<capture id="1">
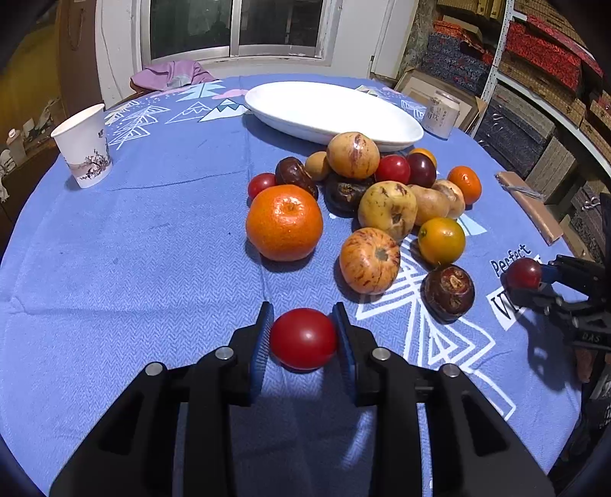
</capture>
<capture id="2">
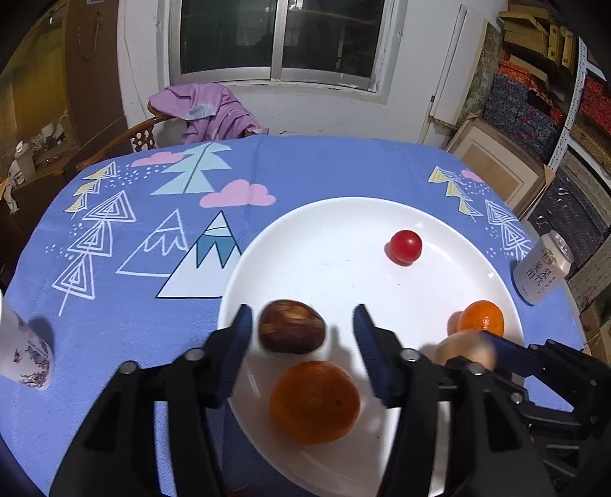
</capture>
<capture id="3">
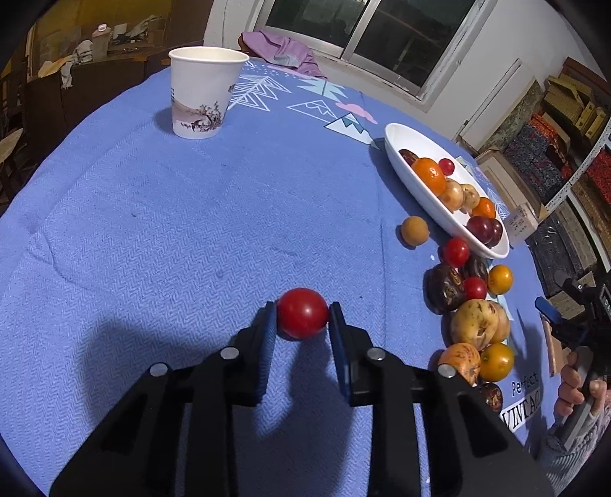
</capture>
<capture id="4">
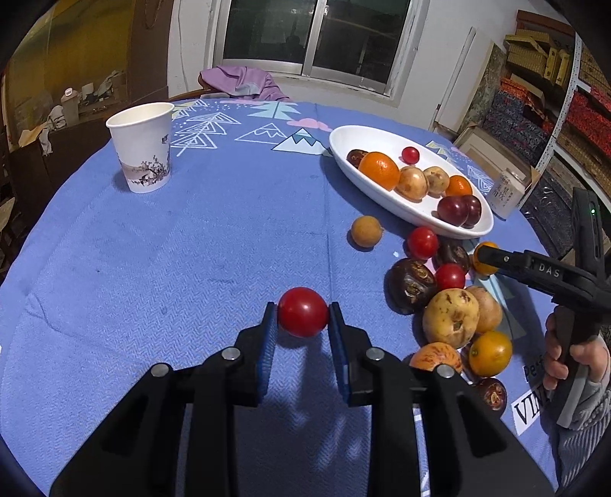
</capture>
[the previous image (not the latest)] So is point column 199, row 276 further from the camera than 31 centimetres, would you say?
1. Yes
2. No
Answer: 2
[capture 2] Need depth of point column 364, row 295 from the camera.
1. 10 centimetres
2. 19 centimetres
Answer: 2
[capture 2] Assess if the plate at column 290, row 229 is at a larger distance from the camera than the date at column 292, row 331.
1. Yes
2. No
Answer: 1
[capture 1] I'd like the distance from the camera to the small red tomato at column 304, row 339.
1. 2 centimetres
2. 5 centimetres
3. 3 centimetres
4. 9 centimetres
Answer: 4
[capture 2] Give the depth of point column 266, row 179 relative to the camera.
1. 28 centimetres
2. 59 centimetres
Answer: 1
